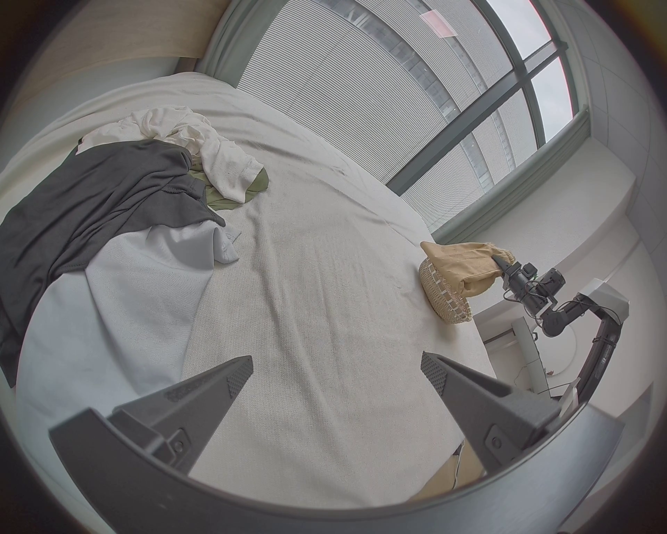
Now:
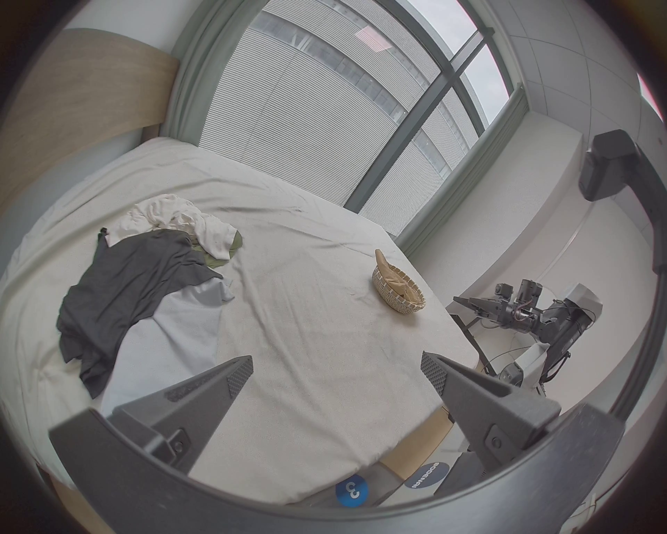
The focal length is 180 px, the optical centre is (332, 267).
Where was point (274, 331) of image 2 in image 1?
[294, 329]
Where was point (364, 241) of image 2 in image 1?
[408, 227]
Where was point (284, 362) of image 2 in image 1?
[302, 384]
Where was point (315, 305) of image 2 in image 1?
[356, 295]
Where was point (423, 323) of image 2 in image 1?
[461, 338]
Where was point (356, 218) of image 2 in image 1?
[399, 201]
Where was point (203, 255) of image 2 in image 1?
[205, 187]
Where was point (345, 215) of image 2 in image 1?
[388, 194]
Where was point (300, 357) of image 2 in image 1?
[327, 376]
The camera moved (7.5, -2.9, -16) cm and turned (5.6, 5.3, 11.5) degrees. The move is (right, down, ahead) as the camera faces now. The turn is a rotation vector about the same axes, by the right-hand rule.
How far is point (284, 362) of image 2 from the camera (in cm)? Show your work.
Same point in image 1: (302, 384)
Lens distortion: too large to triangulate
Depth by eye ≈ 33.2 cm
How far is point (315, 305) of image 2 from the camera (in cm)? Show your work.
Same point in image 1: (356, 295)
Lens distortion: small
With the camera's turn undone = (356, 295) rotated by (-5.6, -5.3, -11.5) degrees = (347, 309)
Shift in x = 347 − 315 = 32 px
Pixels from centre = 347 − 332 = 15 px
Depth = (focal length × move right − pixels from centre × move ahead) ÷ shift = (180 × 7.5 − 15 × (-16)) ÷ 32 = (1350 − (-240)) ÷ 32 = 1590 ÷ 32 = 49.7 cm
